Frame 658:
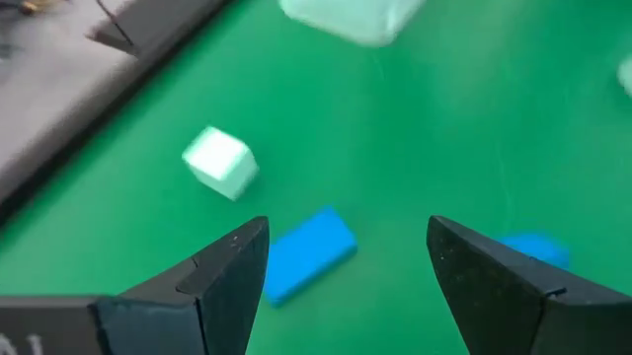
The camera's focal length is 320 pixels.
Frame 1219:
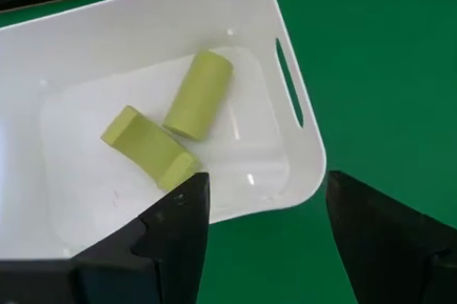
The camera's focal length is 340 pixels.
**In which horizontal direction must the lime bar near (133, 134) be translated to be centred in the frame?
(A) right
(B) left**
A

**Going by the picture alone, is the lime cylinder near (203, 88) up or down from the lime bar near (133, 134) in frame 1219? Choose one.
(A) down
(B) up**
B

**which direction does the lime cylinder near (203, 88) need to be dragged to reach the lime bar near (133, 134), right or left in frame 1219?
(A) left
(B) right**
A

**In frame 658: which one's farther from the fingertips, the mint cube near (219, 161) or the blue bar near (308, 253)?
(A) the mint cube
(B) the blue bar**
A

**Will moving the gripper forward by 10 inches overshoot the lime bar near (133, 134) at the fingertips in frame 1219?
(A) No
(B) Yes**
B

